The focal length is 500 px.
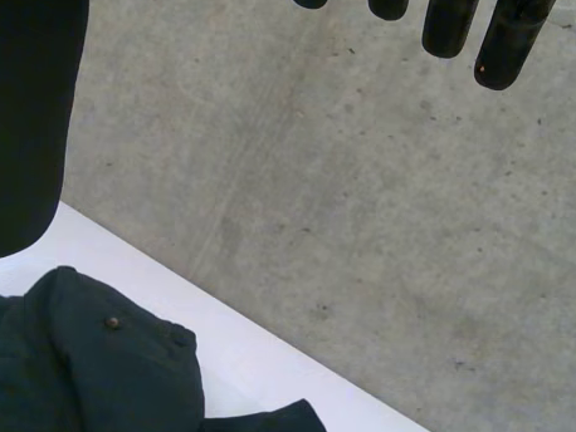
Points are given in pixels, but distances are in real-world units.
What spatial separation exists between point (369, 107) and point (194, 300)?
38.4cm

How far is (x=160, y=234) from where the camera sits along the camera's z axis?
31.82 inches

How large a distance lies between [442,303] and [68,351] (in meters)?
0.48

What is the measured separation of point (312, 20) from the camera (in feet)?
2.28

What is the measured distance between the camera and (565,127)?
0.62m

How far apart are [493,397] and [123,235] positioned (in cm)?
61.3

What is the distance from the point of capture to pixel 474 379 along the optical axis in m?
0.69

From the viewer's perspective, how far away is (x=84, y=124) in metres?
0.82

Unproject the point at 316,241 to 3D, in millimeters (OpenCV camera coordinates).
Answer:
(42, 37, 734)

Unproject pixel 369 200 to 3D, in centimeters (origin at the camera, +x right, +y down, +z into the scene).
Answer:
(11.5, -2.3, 70.4)

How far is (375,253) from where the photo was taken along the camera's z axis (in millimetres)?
711

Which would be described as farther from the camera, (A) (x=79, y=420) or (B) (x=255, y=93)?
(B) (x=255, y=93)

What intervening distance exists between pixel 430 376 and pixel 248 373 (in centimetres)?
26.0

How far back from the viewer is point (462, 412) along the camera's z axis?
0.70m

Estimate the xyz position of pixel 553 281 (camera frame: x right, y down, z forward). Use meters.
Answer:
(0.349, 0.086, 0.648)

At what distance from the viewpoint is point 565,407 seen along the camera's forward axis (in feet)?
2.18

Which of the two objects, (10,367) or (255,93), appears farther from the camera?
(255,93)

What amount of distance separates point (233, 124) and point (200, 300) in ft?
0.89

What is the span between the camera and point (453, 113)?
0.66m

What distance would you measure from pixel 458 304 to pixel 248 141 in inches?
15.02

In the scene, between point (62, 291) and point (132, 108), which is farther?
point (132, 108)
